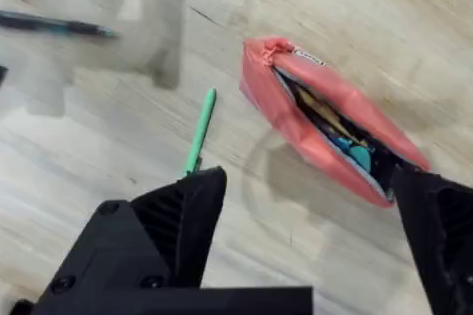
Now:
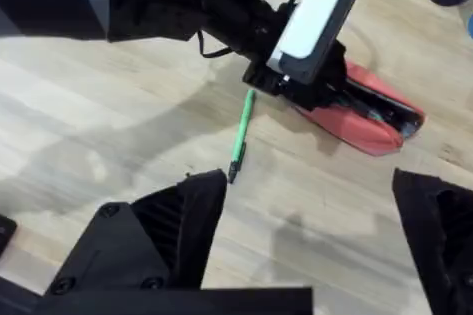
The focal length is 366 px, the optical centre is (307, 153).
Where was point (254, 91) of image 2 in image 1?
[215, 90]
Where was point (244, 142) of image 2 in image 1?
[200, 156]
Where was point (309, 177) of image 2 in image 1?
[276, 207]
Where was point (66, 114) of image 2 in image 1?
out of view
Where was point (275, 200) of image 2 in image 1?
[233, 230]
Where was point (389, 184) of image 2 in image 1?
[372, 225]
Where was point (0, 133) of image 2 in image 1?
out of view
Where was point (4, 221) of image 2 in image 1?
out of view
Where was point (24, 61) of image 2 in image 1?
out of view
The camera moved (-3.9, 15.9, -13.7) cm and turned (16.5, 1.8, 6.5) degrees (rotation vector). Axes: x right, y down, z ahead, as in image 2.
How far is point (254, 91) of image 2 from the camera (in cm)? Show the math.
In image 1: (215, 90)
Lens distortion: small
Corrected for the turn = (215, 90) rotated by (-16.5, -1.8, -6.5) degrees = (202, 207)
Parallax in y = 207 − 91 = 116 px
Pixels from centre = 207 − 153 = 54 px
Depth = (focal length × move down − pixels from centre × move ahead) / parallax = (366 × 15.9 − 54 × (-13.7)) / 116 = (5819.4 − (-739.8)) / 116 = 6559.2 / 116 = 56.5 cm
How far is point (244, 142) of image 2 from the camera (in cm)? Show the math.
In image 1: (200, 156)
Lens distortion: small
Corrected for the turn = (200, 156) rotated by (-16.5, -1.8, -6.5) degrees = (189, 279)
Parallax in y = 279 − 142 = 137 px
Pixels from centre = 279 − 153 = 126 px
Depth = (focal length × move down − pixels from centre × move ahead) / parallax = (366 × 15.9 − 126 × (-13.7)) / 137 = (5819.4 − (-1726.2)) / 137 = 7545.6 / 137 = 55.1 cm
